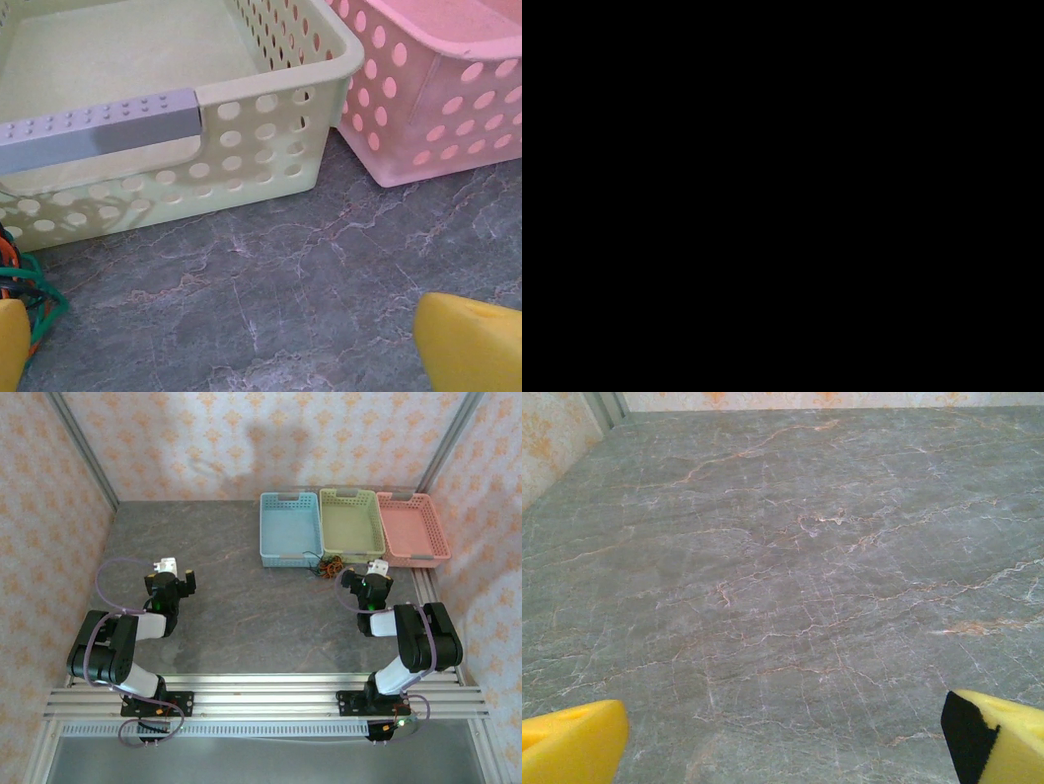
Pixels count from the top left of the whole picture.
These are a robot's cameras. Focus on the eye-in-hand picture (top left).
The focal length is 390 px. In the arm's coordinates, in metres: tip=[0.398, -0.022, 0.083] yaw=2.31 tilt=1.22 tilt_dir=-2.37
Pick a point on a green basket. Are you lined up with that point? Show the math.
Green basket: pixel (274, 83)
Spot straight below the gripper: (237, 390)
Error right in the picture: about 0.020 m
Error up in the picture: about 0.072 m
Picture right, in the arm's axes = (cos(yaw), sin(yaw)) = (cos(2.31), sin(2.31)) = (-0.674, 0.739)
Picture up, in the arm's axes = (-sin(yaw), cos(yaw)) = (-0.739, -0.674)
Move = error right * picture right + error up * picture up = 0.020 * (-0.674, 0.739) + 0.072 * (-0.739, -0.674) = (-0.067, -0.034) m
New position = tip + move = (0.398, -0.022) + (-0.067, -0.034) = (0.331, -0.056) m
Distance to move = sqrt((-0.067)^2 + (-0.034)^2) = 0.075 m
Lined up (within 0.02 m)? 0.075 >= 0.02, so no
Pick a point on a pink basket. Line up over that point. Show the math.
Pink basket: pixel (421, 83)
Spot straight below the gripper: (237, 390)
Error right in the picture: about 0.076 m
Error up in the picture: about 0.081 m
Picture right, in the arm's axes = (cos(yaw), sin(yaw)) = (cos(2.31), sin(2.31)) = (-0.674, 0.739)
Picture up, in the arm's axes = (-sin(yaw), cos(yaw)) = (-0.739, -0.674)
Move = error right * picture right + error up * picture up = 0.076 * (-0.674, 0.739) + 0.081 * (-0.739, -0.674) = (-0.111, 0.002) m
New position = tip + move = (0.398, -0.022) + (-0.111, 0.002) = (0.287, -0.020) m
Distance to move = sqrt((-0.111)^2 + 0.002^2) = 0.111 m
Lined up already (within 0.02 m)? 0.111 >= 0.02, so no
